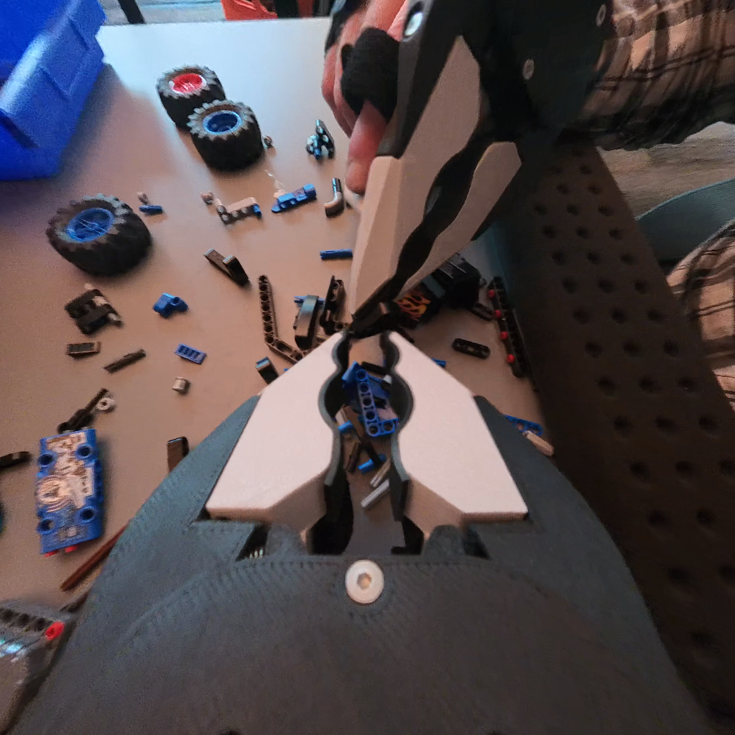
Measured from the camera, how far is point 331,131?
0.284 metres

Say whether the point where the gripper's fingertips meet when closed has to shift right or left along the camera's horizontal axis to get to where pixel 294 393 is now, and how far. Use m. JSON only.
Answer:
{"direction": "left", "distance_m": 0.023}

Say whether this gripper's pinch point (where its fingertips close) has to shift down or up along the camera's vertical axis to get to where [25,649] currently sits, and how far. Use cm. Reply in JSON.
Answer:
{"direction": "down", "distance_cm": 13.1}

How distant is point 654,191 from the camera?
4.061 ft

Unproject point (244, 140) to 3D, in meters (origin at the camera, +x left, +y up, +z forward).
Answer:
(0.100, 0.183, 0.249)

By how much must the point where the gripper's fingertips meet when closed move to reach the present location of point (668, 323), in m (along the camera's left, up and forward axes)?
(-0.177, 0.010, 0.029)

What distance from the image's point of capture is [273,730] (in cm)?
3.6

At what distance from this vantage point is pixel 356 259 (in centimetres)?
13.7

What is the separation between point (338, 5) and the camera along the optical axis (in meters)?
0.144

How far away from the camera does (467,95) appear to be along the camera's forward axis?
0.370 feet

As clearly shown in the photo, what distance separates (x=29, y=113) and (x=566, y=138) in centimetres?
41.1

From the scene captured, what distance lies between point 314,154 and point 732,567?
36.4cm

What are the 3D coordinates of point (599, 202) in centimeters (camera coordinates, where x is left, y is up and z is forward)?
(-16.4, 11.7, 21.9)

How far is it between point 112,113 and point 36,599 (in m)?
0.394

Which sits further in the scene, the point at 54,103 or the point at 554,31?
the point at 54,103

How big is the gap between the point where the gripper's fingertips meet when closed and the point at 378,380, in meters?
0.043

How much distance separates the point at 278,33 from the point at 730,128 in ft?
6.960

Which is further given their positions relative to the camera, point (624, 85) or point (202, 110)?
point (202, 110)

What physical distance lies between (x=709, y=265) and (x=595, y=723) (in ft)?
1.107

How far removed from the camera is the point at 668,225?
1.147 feet

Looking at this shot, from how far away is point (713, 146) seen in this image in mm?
1331

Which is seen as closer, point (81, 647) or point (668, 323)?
point (81, 647)

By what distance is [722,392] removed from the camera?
6.54 inches

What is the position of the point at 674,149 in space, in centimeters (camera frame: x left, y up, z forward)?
(-132.7, 94.3, 133.2)

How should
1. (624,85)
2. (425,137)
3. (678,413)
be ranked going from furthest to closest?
(624,85), (678,413), (425,137)

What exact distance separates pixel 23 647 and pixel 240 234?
0.249 meters

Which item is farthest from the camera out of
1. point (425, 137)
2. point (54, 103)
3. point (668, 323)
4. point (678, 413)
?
point (54, 103)
